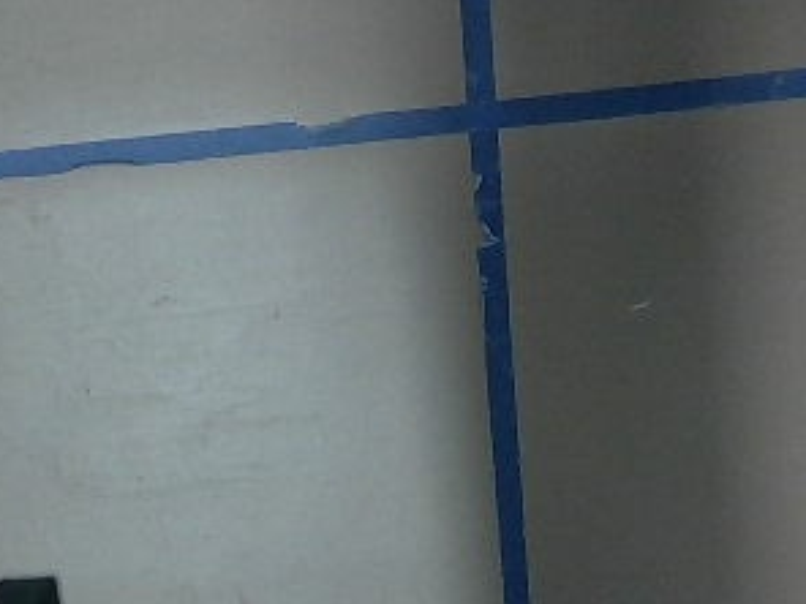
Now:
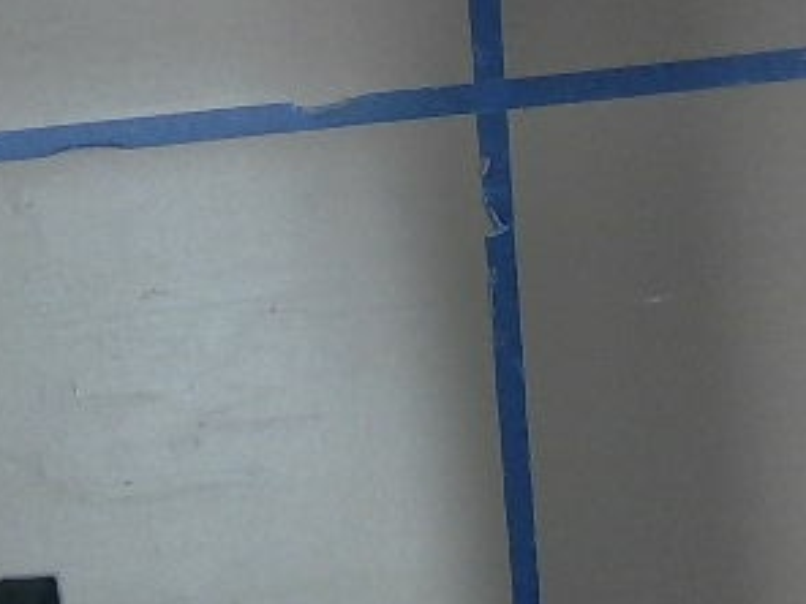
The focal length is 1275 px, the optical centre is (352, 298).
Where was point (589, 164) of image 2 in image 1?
[575, 180]
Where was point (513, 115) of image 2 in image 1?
[503, 134]
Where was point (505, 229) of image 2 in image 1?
[496, 241]
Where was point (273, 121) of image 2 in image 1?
[277, 139]
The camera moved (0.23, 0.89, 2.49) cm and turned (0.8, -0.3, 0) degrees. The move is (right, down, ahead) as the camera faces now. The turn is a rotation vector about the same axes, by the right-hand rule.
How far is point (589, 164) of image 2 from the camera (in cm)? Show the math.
Match in image 1: (575, 180)
Lens distortion: small
With the camera's turn undone = (575, 180) rotated by (-0.8, 0.3, 0) degrees = (582, 198)
Parallax in y = 198 - 164 = 34 px
Pixels from centre = 198 - 298 = -100 px
Depth = (focal length * move down - pixels from centre * move ahead) / parallax = (1275 * 0.89 - (-100) * 2.49) / 34 = (1134.75 - (-249)) / 34 = 1383.75 / 34 = 40.7 cm
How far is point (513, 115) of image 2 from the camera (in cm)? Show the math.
Match in image 1: (503, 134)
Lens distortion: small
With the camera's turn undone = (503, 134) rotated by (-0.8, 0.3, 0) degrees = (510, 152)
Parallax in y = 152 - 115 = 37 px
Pixels from centre = 152 - 298 = -146 px
Depth = (focal length * move down - pixels from centre * move ahead) / parallax = (1275 * 0.89 - (-146) * 2.49) / 37 = (1134.75 - (-363.54)) / 37 = 1498.29 / 37 = 40.5 cm
